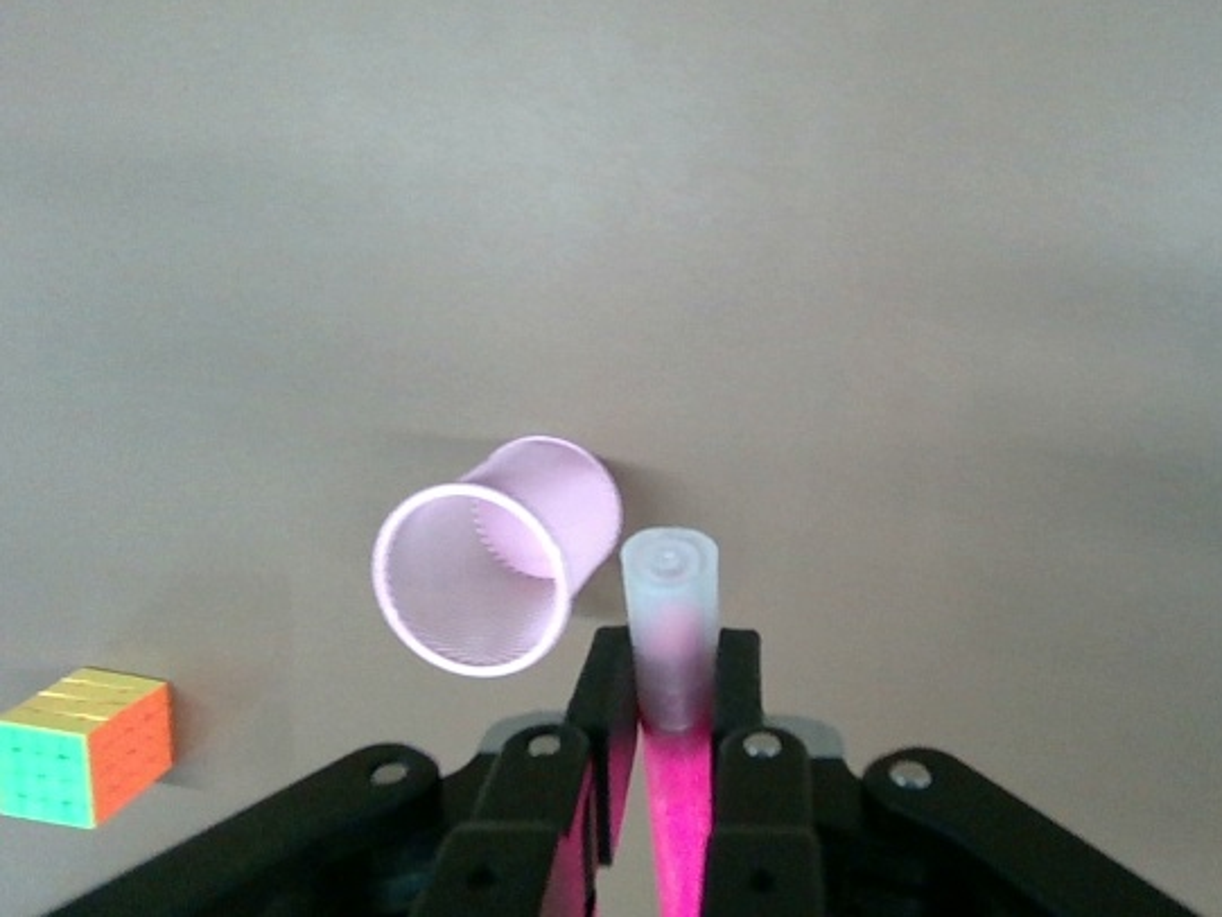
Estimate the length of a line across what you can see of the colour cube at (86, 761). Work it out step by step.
Physical size ≈ 9.1 cm
Endpoints: (86, 669), (86, 827)
Apparent size = 827 - 669 = 158 px
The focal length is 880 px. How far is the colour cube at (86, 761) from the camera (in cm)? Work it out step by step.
Depth = focal length × physical size / apparent size = 880 × 9.1 / 158 = 50.7 cm
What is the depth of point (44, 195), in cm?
48.0
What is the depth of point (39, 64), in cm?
46.5
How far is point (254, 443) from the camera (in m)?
0.492
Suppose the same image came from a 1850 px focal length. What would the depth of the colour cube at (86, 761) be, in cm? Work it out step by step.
Depth = focal length × physical size / apparent size = 1850 × 9.1 / 158 = 106.6 cm
